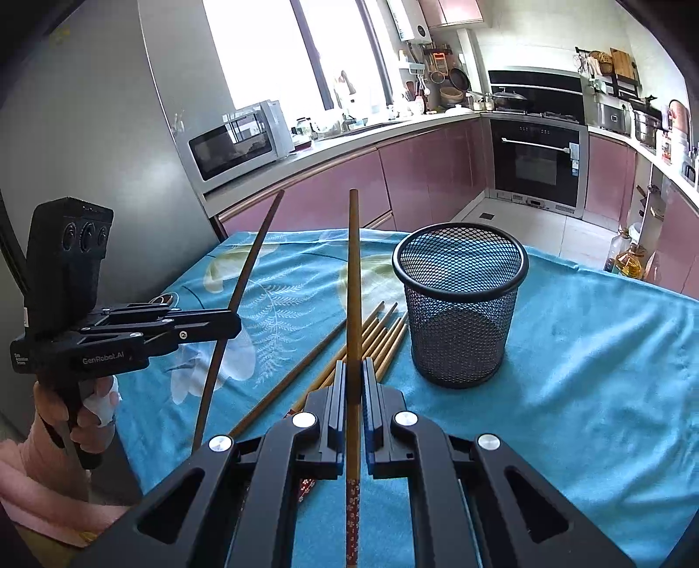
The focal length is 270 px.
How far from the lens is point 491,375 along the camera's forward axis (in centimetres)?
19.0

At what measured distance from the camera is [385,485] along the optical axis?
5.86 inches

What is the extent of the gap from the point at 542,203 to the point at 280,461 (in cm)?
254.3

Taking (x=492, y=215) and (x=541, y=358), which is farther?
(x=492, y=215)

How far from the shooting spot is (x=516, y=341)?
0.678 feet

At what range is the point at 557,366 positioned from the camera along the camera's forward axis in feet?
0.564

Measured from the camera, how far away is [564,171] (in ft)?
4.674

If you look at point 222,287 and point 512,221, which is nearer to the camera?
point 222,287

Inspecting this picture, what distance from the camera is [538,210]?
5.854ft

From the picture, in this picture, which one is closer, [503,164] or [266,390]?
[266,390]

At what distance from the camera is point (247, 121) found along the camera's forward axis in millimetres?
754

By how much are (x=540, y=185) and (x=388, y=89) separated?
157.0cm

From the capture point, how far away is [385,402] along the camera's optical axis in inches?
3.64

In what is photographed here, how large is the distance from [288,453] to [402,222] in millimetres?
1362

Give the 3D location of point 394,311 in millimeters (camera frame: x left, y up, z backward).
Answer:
(-45, -10, -275)

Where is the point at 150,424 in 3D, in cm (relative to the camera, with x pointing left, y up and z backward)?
(23.4, -14.3, -22.5)

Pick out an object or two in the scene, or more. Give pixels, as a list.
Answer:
- empty black mesh cup [458, 302]
- lighter chopstick [353, 279]
- blue floral cloth [589, 372]

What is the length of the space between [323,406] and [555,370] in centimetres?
19.8
